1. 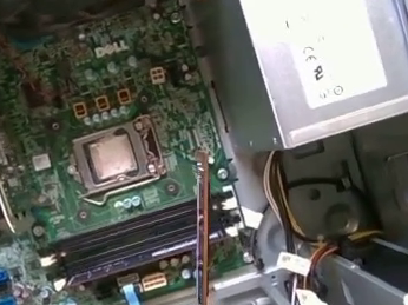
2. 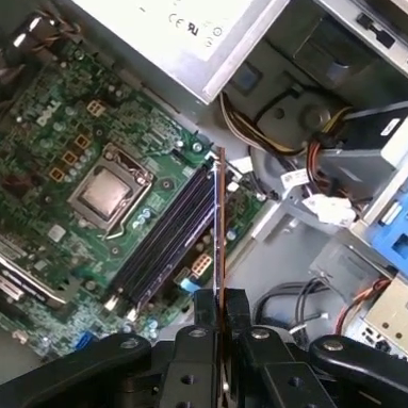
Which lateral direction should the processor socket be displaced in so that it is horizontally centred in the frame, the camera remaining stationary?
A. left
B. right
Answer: B
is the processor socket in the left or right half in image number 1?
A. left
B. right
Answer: A
